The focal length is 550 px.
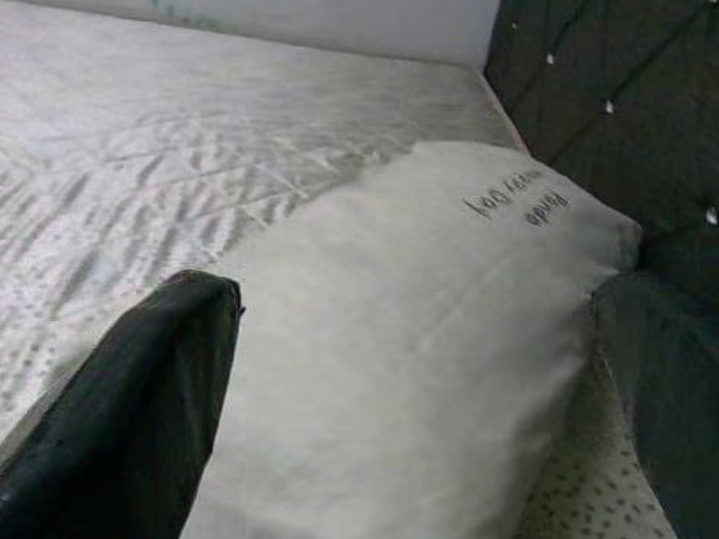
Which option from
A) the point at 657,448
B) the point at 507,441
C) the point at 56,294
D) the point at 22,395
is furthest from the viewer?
the point at 56,294

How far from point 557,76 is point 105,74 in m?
0.842

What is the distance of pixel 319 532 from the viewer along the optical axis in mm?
316

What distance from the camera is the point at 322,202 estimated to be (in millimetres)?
540

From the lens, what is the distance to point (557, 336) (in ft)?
1.478

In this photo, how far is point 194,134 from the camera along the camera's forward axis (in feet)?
3.018

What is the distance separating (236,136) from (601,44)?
0.596 metres

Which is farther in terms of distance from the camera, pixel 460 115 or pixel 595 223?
pixel 460 115

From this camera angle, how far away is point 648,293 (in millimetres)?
86

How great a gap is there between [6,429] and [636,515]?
1.742ft

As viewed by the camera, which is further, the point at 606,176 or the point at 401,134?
the point at 401,134

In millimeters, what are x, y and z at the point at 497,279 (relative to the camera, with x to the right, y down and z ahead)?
(114, 9, 448)

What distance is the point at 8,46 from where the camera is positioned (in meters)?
1.105

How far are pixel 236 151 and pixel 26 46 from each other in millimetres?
578

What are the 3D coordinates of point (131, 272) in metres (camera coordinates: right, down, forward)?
(-0.255, 0.004, 0.631)

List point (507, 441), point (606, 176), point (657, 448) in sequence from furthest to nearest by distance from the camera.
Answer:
point (606, 176), point (507, 441), point (657, 448)

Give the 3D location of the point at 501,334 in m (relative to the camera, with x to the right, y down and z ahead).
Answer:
(0.108, 0.049, 0.413)

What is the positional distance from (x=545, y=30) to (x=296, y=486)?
3.224 ft

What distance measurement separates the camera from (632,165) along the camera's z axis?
2.300 feet

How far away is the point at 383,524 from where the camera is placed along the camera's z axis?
12.17 inches

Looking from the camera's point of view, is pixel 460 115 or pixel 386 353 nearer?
pixel 386 353

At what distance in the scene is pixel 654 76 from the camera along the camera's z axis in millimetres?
673

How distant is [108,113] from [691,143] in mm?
869
